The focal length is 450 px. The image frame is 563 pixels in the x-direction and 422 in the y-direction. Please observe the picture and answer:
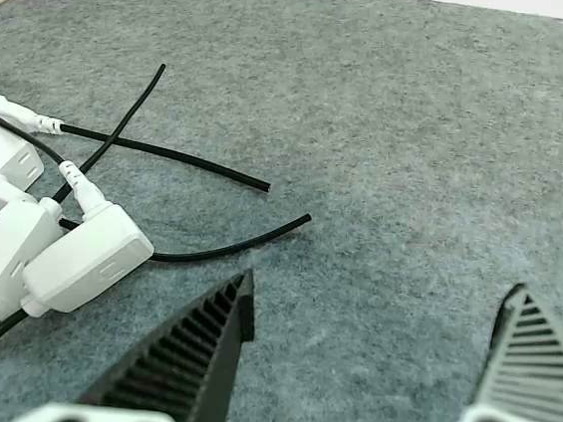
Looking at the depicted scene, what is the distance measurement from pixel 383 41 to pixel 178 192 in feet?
0.682

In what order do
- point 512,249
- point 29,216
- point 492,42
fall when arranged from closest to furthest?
point 29,216, point 512,249, point 492,42

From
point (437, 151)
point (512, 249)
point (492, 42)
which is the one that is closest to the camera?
point (512, 249)

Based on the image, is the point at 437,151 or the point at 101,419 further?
the point at 437,151

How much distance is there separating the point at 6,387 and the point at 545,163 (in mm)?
295

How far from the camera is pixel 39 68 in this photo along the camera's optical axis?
321mm

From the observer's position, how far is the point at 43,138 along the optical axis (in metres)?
0.272

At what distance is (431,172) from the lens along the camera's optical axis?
0.257 meters

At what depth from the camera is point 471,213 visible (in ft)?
0.783

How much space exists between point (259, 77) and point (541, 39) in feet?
0.745

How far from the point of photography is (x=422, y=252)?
0.728 feet

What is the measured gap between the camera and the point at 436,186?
251 mm

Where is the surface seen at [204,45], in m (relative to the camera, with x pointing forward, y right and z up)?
(0.342, -0.058, 0.125)

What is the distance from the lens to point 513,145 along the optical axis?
10.80 inches

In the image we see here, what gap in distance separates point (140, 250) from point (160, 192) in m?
0.057

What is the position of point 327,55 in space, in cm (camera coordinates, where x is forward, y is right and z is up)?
(33.5, 3.4, 11.5)

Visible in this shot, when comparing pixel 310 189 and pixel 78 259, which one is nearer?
pixel 78 259

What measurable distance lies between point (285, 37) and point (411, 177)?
0.544 feet

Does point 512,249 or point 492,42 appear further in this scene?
point 492,42

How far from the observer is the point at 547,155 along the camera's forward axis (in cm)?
27.0

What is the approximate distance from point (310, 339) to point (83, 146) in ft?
0.580

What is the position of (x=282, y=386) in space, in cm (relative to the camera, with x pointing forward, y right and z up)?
(18.0, 0.0, -7.0)

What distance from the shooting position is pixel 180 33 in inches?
13.87
